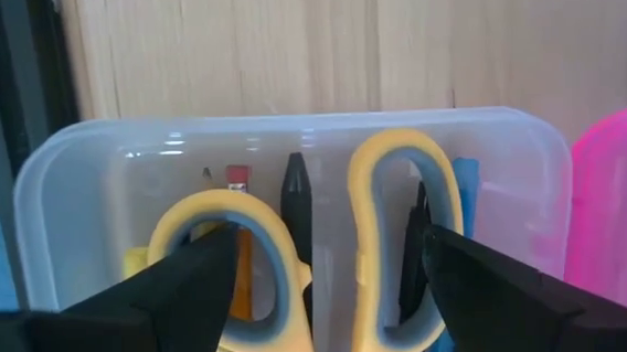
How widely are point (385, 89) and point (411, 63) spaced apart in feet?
0.040

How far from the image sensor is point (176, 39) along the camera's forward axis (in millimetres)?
107

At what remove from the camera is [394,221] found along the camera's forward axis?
0.119 meters

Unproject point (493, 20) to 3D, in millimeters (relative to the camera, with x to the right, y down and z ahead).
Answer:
(60, -52, 123)

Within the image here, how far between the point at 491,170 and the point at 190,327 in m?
0.109

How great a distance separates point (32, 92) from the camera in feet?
0.320

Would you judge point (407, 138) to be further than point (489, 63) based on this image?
No

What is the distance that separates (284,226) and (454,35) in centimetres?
8.5

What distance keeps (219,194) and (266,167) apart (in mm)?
26

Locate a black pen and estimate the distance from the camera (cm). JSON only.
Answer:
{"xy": [297, 203], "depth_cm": 10.7}

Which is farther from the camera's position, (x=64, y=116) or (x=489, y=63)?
(x=489, y=63)

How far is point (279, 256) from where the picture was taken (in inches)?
3.76

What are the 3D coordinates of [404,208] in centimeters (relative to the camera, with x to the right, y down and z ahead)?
(2.9, 1.0, 11.8)

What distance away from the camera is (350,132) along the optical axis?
11.9cm

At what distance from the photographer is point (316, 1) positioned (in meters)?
0.112

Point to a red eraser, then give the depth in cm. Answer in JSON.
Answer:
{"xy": [236, 180], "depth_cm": 11.0}

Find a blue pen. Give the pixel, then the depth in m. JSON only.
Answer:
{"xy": [465, 181], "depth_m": 0.117}

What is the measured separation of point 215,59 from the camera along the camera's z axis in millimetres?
109

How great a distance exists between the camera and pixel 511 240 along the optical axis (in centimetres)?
13.2
